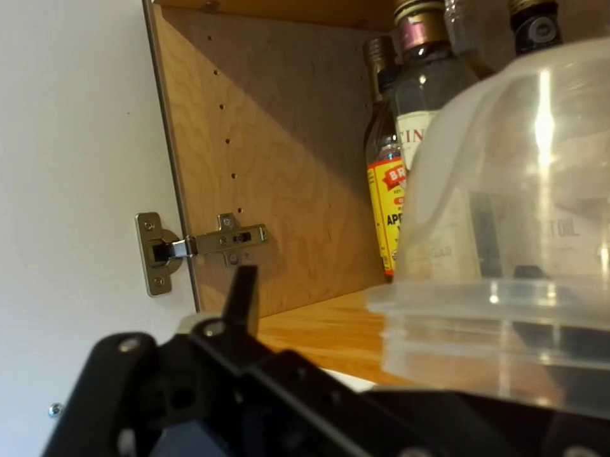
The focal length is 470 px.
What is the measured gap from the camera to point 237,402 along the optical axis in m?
0.10

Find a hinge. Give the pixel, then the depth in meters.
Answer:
(228,238), 0.400 meters

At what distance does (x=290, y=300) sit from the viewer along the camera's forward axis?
0.44 metres

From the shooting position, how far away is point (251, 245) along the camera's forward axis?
1.365ft

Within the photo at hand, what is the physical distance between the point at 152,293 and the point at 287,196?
6.31 inches

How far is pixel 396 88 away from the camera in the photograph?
290 mm

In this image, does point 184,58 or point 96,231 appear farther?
point 184,58

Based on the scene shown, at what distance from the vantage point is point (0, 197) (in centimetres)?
29.6

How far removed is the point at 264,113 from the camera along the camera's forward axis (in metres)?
0.45

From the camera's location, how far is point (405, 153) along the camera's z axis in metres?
0.29

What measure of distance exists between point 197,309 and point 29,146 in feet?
0.57

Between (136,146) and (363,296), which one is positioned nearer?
(136,146)

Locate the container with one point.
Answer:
(552, 209)

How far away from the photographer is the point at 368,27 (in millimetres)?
517

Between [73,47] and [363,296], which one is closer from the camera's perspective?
[73,47]

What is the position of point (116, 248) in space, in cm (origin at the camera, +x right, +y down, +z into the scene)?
(-14.0, 1.5, 34.4)

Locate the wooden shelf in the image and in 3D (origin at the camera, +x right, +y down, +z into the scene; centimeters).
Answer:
[324,327], at (1.4, 7.3, 34.4)

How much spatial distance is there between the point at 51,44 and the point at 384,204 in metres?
0.27

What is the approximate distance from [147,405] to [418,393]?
2.29 inches

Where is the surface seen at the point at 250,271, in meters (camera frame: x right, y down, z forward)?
(-0.018, 0.014, 0.149)
